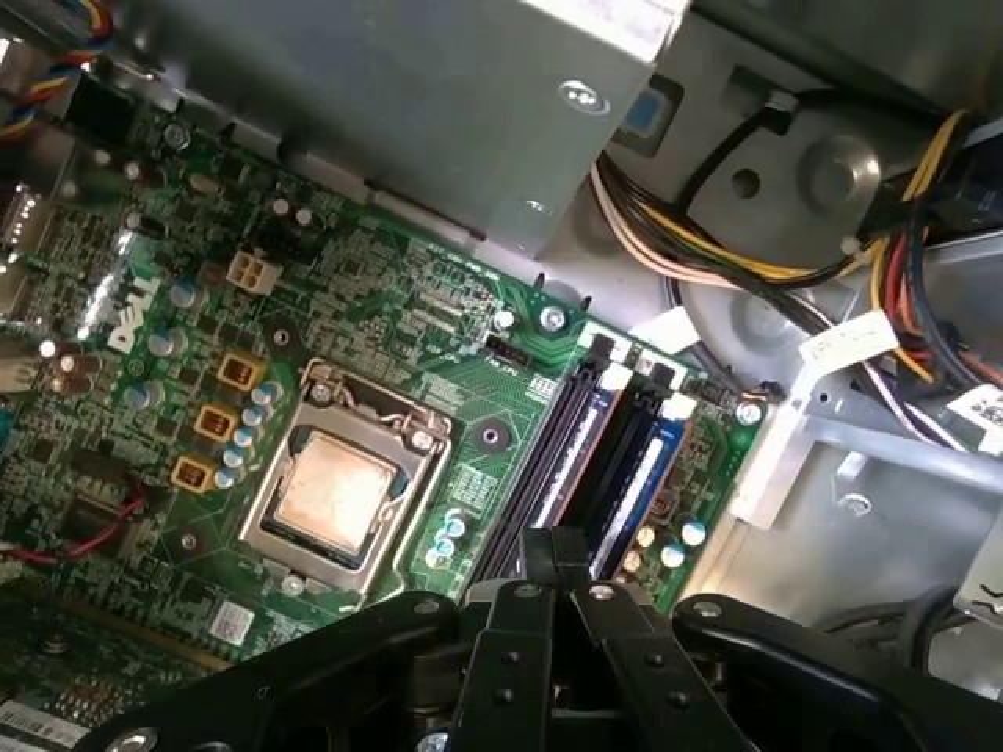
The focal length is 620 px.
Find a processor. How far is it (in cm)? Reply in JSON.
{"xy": [339, 494], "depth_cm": 19.9}
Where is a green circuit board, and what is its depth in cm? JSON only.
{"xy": [453, 315], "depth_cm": 20.1}
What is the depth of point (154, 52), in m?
0.163
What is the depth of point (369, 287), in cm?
20.0
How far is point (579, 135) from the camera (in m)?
0.084
